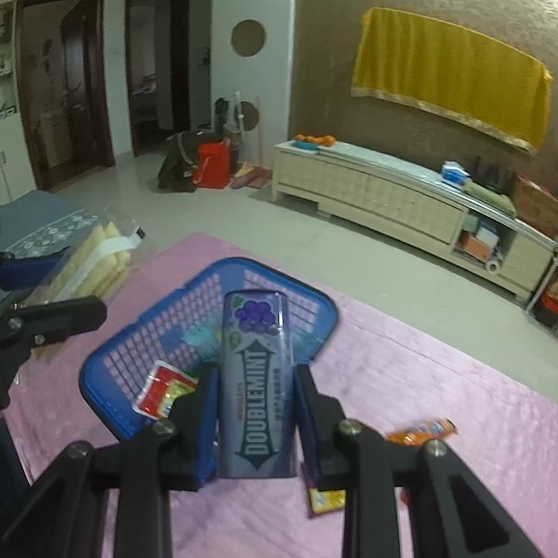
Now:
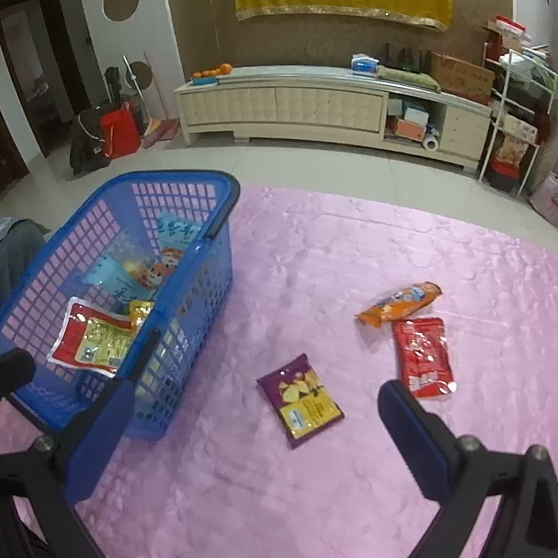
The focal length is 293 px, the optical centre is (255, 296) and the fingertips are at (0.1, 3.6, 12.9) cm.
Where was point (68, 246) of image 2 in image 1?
[178, 305]
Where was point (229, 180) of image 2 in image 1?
[333, 307]
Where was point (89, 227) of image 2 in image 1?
[199, 293]
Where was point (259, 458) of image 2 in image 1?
[281, 519]
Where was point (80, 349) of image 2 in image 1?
[162, 404]
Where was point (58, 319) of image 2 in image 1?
[149, 362]
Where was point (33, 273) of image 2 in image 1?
[144, 320]
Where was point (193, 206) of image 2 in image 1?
[295, 312]
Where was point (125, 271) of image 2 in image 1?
[218, 341]
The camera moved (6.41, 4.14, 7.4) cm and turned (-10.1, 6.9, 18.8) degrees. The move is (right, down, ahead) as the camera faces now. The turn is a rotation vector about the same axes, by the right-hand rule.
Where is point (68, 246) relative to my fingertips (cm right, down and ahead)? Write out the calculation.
Match in image 1: (178, 305)
Lens distortion: too large to triangulate
Depth ~ 26.1 cm
Right of the camera ~ -19.9 cm
Down from the camera ~ -5.3 cm
From the fingertips = (right, down, depth) - fingertips = (-19.9, -5.3, 26.1) - (0.1, 3.6, 12.9) = (-20.0, -8.9, 13.2) cm
Is that point where the fingertips would close? no
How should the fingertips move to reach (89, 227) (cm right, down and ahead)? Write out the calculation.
Match in image 1: (199, 293)
Lens distortion: too large to triangulate
Depth ~ 28.3 cm
Right of the camera ~ -18.6 cm
Down from the camera ~ -7.7 cm
From the fingertips = (right, down, depth) - fingertips = (-18.6, -7.7, 28.3) - (0.1, 3.6, 12.9) = (-18.7, -11.3, 15.4) cm
Is that point where the fingertips would close? no
